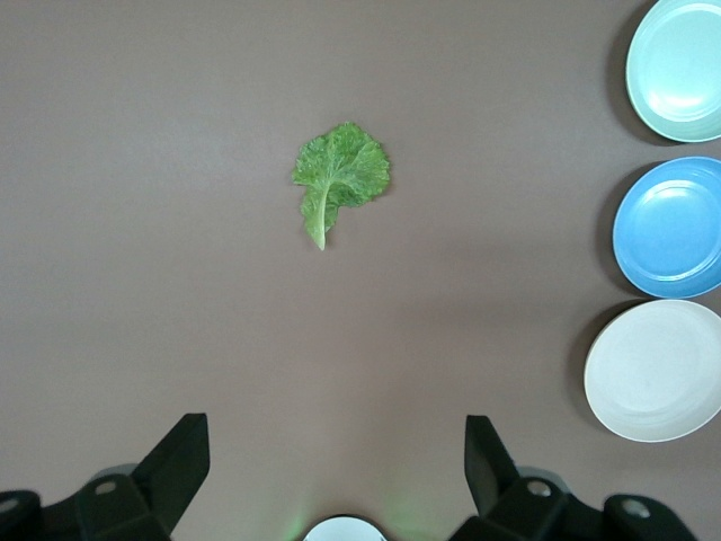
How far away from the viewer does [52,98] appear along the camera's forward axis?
1.937 feet

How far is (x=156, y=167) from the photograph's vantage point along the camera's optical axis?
609mm

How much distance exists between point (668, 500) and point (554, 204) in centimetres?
53.1

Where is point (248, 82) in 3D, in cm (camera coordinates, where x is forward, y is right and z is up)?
(58.7, -15.6, 26.0)

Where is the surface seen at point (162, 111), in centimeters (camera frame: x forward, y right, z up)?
(59.4, -27.6, 22.5)

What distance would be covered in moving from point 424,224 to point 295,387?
0.314 meters

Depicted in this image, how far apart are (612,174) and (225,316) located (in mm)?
593

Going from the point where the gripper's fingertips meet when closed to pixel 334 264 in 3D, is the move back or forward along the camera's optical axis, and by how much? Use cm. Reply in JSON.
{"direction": "forward", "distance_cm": 47.1}

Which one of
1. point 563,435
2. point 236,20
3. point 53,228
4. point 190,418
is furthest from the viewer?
point 563,435

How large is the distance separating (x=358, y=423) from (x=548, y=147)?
0.494 meters

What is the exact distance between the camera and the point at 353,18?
0.572m

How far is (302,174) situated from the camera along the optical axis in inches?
23.78

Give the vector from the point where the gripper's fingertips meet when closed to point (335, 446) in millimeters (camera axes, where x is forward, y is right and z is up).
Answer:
(527, -36, -210)

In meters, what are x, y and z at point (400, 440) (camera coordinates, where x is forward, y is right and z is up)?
(0.689, 0.058, -0.261)

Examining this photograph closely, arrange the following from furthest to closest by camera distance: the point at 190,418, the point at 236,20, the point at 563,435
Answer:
1. the point at 563,435
2. the point at 236,20
3. the point at 190,418

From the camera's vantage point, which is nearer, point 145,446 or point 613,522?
point 613,522

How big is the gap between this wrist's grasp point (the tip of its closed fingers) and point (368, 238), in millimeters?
478

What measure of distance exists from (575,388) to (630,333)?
11.6 cm

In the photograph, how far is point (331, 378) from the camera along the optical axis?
0.669 metres

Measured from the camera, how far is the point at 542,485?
0.342 feet

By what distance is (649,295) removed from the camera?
645 millimetres

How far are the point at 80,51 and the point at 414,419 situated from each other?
70.5 cm

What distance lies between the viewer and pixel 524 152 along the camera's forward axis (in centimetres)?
60.5

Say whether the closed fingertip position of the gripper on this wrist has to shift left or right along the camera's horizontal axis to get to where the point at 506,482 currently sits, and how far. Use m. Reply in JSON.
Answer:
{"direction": "right", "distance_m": 0.047}

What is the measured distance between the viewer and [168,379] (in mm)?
669

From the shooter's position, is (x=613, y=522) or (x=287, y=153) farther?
(x=287, y=153)

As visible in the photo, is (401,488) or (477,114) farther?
(401,488)
